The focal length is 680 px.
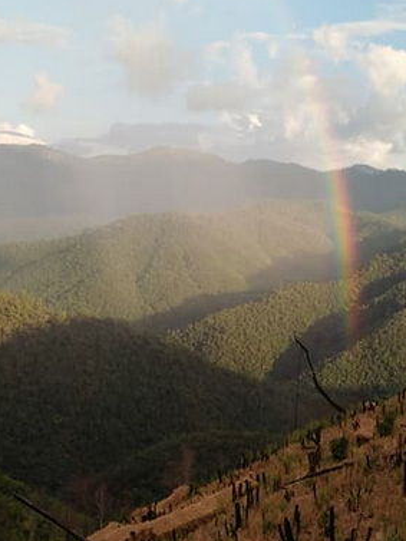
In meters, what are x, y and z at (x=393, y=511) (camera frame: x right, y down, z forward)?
(3.16, 3.99, 10.69)

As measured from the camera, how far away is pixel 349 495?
488 inches

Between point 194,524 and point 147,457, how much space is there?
53.9 metres

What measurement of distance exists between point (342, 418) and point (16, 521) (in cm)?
2736

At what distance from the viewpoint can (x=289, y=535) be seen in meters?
10.7

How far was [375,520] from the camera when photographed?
1071 cm

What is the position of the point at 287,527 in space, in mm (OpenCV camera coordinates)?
(1411, 4287, 10759)

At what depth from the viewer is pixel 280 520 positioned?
1257 cm

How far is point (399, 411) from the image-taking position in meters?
18.5

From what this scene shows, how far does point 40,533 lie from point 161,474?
23070 millimetres

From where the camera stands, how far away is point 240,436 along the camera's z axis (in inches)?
2842

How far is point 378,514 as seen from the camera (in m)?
10.9

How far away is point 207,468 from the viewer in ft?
206

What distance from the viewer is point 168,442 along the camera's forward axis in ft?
233

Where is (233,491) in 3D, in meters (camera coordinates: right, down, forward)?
(0.76, 5.62, 16.52)
